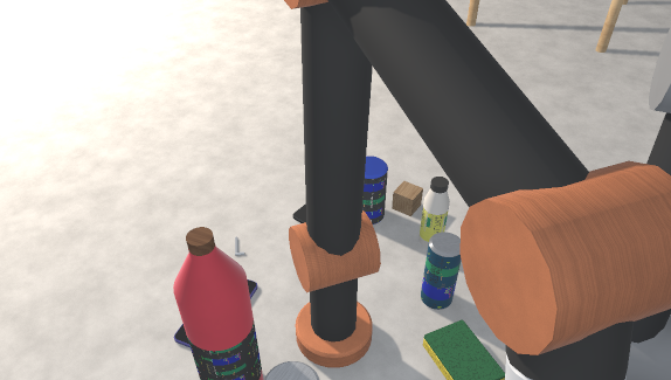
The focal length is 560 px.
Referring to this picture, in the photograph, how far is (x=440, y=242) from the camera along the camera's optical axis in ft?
2.805

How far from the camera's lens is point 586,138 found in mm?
1301

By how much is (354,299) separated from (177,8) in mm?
1447

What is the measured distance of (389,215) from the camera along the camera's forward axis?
1.101 m

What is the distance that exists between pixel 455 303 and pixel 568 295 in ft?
2.207

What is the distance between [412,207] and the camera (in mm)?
1084

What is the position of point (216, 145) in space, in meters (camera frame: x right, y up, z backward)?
(-0.273, 0.101, -1.287)

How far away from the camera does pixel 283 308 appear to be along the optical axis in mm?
925

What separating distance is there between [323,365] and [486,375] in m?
0.239

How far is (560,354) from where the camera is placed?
1.038 feet

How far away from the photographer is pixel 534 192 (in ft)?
1.038

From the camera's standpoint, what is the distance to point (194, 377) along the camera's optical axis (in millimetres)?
823

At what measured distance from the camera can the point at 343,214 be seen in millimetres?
662

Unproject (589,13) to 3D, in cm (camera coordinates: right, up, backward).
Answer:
(80.3, 55.6, -183.2)

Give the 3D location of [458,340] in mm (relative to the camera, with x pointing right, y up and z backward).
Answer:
(187, -229, -844)

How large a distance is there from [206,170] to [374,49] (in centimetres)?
86.3
